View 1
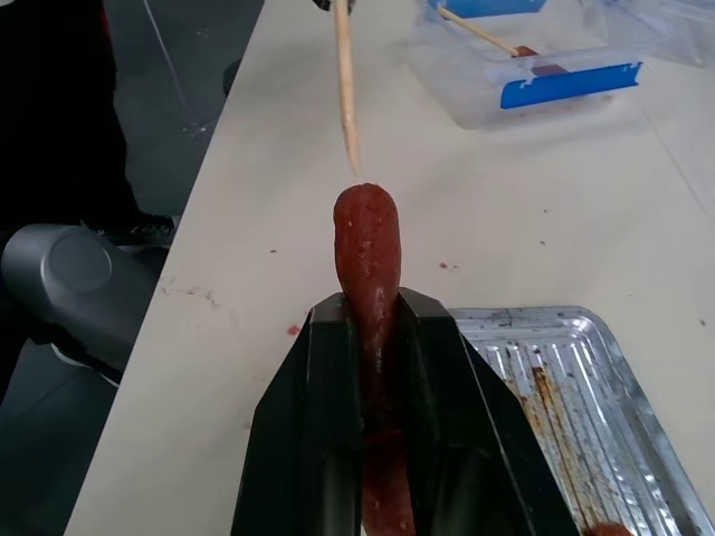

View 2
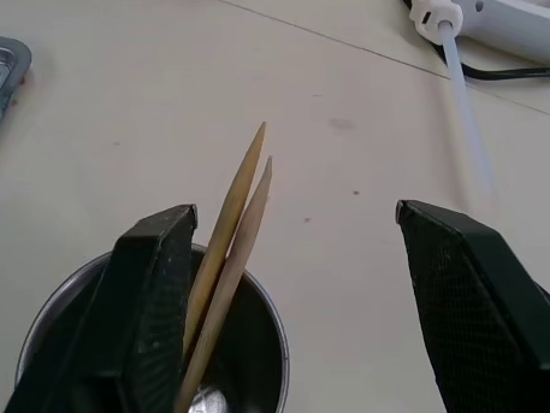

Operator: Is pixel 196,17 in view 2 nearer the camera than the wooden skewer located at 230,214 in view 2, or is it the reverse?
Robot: The wooden skewer located at 230,214 in view 2
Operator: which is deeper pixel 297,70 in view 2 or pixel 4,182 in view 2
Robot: Pixel 297,70 in view 2
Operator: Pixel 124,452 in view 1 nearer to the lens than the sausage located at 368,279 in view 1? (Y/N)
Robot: N
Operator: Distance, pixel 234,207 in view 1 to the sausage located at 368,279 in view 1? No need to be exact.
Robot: Approximately 222 millimetres
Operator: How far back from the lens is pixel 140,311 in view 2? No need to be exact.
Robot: Approximately 63 millimetres
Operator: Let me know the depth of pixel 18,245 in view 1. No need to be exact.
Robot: Approximately 356 millimetres
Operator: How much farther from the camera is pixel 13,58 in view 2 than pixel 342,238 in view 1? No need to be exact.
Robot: 171 millimetres
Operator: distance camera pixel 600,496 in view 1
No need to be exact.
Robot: Approximately 205 millimetres
